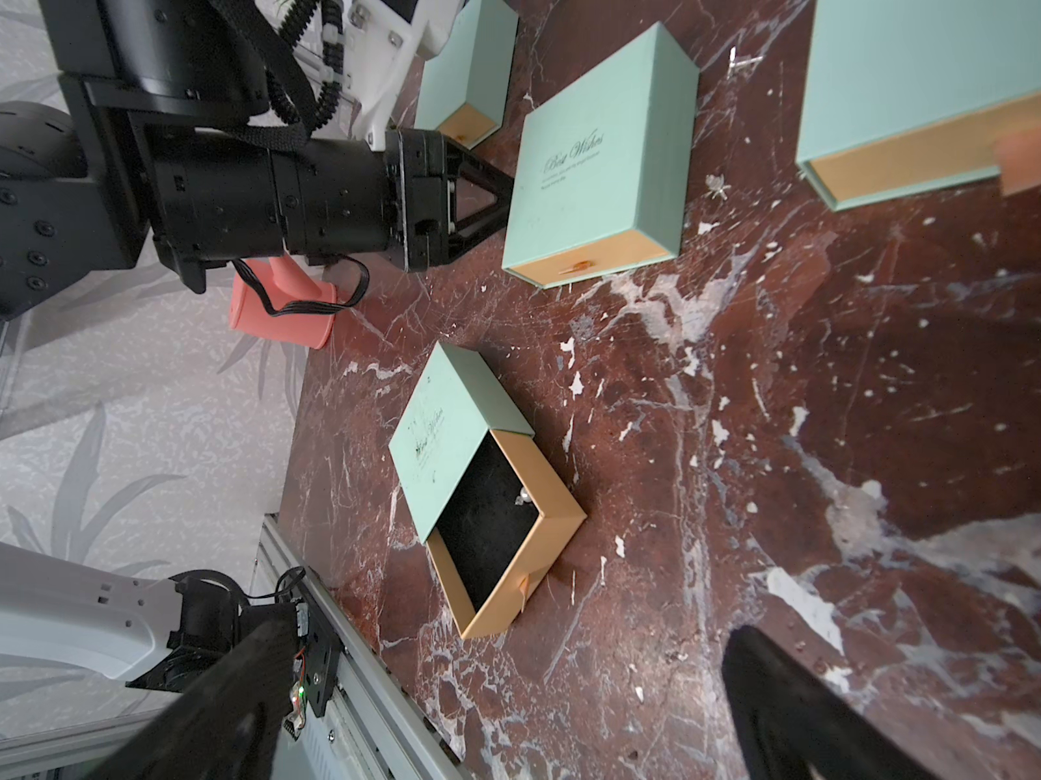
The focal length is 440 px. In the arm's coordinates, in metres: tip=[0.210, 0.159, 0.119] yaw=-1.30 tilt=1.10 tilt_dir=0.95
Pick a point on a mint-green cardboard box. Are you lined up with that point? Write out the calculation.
Mint-green cardboard box: pixel (462, 93)
Where the gripper would land if lowered straight down: (743, 603)
Gap right in the picture ≈ -0.136 m
Gap up in the picture ≈ 0.320 m
Picture right, in the arm's axes = (cos(yaw), sin(yaw)) = (cos(-1.30), sin(-1.30)) = (0.267, -0.964)
Picture up, in the arm's axes = (-sin(yaw), cos(yaw)) = (0.964, 0.267)
Move = gap right * picture right + gap up * picture up = -0.136 * (0.267, -0.964) + 0.320 * (0.964, 0.267) = (0.272, 0.217) m
New position = tip + move = (0.210, 0.159) + (0.272, 0.217) = (0.482, 0.376) m
Length of the move = sqrt(0.272^2 + 0.217^2) = 0.348 m
Lined up (within 0.02 m)? 0.348 >= 0.02, so no
